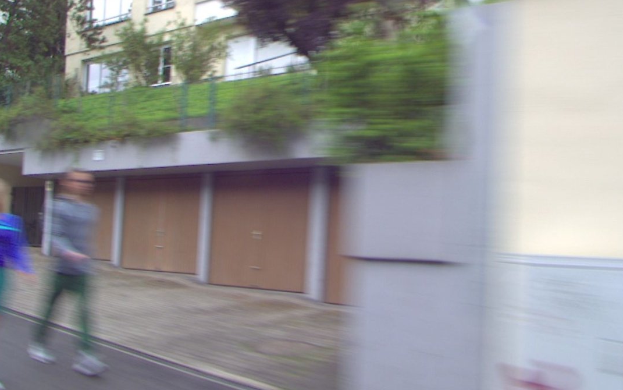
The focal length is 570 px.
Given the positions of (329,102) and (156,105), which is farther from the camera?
(156,105)

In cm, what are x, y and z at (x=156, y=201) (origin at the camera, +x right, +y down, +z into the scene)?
(-375, 17, 1392)

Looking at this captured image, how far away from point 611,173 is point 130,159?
11544 mm

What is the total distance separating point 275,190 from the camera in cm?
1203

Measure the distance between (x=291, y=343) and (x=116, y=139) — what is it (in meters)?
8.43

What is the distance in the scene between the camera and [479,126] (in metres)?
3.99

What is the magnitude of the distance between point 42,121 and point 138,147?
3753 millimetres

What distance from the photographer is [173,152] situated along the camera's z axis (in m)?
12.7

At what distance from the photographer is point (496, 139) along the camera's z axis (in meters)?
3.93

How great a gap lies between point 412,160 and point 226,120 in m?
7.54

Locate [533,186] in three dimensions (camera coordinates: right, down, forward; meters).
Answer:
(1.46, -0.05, 3.79)

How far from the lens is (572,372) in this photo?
3171 millimetres

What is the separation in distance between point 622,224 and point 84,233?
14.7 ft

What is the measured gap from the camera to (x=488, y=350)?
379 centimetres

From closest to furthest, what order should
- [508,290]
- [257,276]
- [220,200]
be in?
[508,290]
[257,276]
[220,200]

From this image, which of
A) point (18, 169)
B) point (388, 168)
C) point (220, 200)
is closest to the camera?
point (388, 168)

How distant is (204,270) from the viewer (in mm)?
12740

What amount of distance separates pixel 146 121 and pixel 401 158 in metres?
10.2

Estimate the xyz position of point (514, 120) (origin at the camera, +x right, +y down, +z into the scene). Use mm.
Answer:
(1365, -480, 3910)

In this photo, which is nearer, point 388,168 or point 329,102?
point 388,168

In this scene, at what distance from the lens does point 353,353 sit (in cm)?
663

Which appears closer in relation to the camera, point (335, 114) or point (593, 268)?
point (593, 268)

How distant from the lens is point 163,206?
13806 mm
